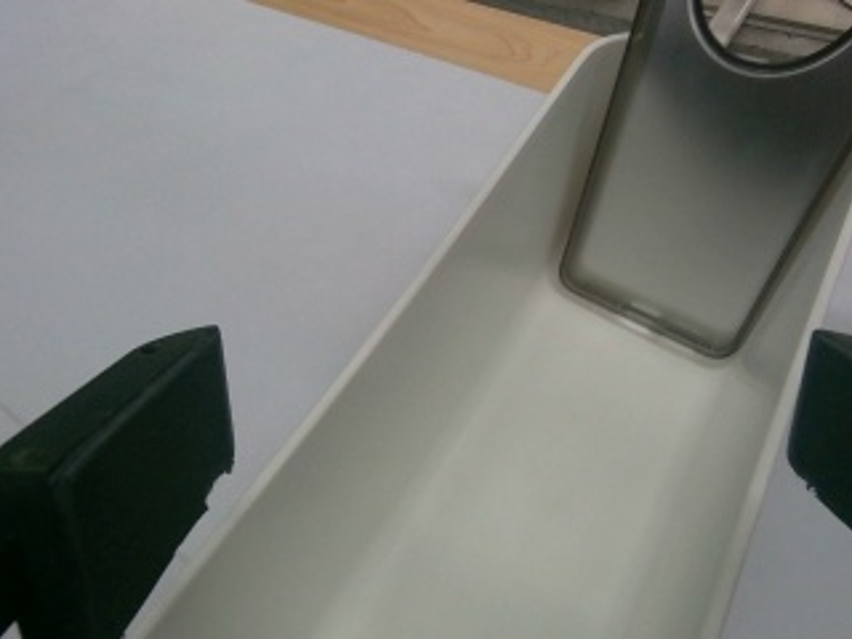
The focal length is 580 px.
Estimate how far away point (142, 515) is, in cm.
6.9
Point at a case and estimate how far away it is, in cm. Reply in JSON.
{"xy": [714, 201], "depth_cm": 21.0}
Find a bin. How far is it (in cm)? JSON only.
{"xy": [477, 440], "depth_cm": 22.5}
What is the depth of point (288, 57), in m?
0.385
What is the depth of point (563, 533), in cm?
20.5
